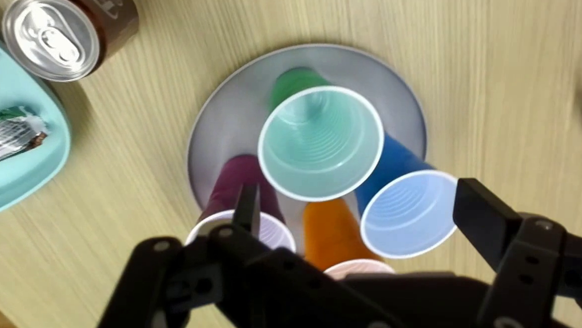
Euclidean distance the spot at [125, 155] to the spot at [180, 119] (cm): 7.3
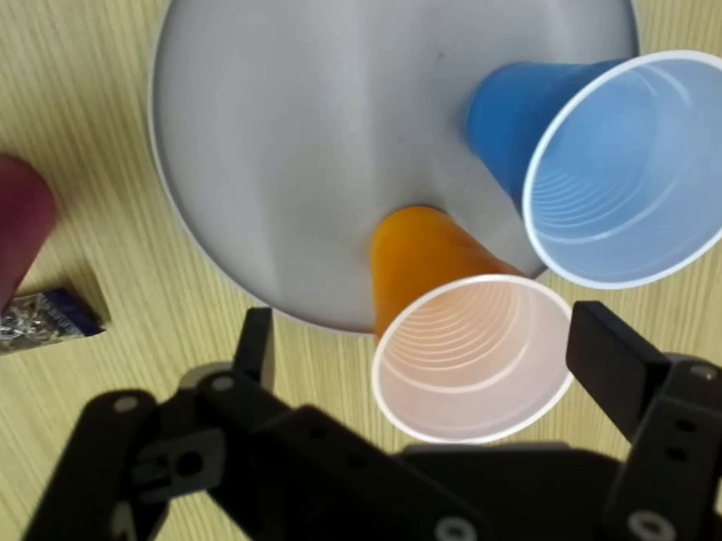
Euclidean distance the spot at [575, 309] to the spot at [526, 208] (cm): 6.2
